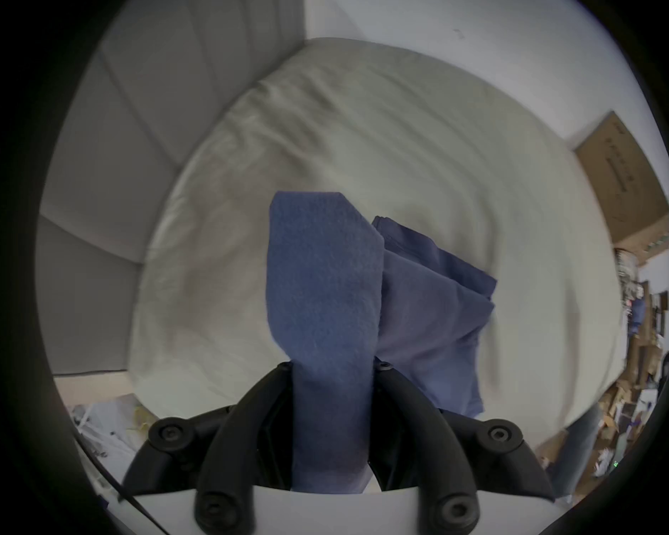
range to pixel (232,344): 173 millimetres
pixel (232,344) → pixel (505,317) length: 310 millimetres
spatial distance pixel (393,189) to pixel (477,299): 159 millimetres
lens-to-pixel (460,346) distance: 179 millimetres
pixel (393,189) camera range: 220 millimetres
